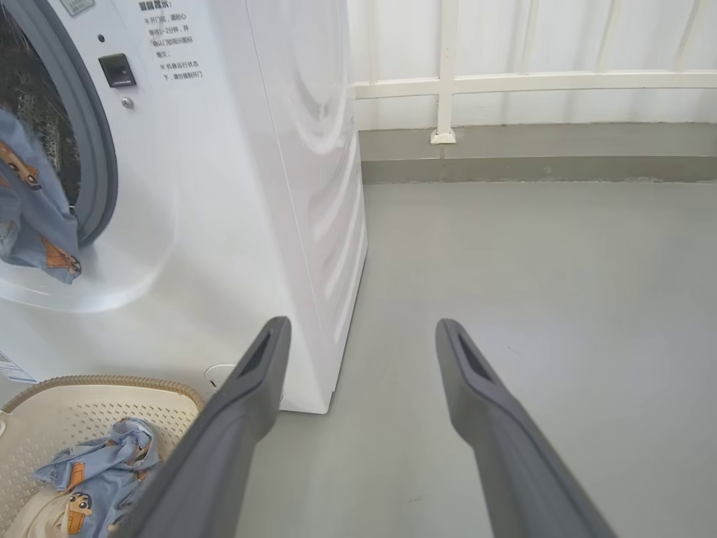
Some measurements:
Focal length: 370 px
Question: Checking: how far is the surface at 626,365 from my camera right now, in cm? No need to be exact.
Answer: The depth is 53 cm.

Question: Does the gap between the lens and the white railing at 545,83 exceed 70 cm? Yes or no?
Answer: Yes.

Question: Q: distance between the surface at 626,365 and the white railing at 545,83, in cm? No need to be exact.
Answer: My estimate is 71 cm.

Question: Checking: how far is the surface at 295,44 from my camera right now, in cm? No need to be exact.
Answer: Close to 33 cm.

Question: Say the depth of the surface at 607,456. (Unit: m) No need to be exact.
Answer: I'd estimate 0.44 m.

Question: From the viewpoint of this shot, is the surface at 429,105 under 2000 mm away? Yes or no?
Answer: Yes.

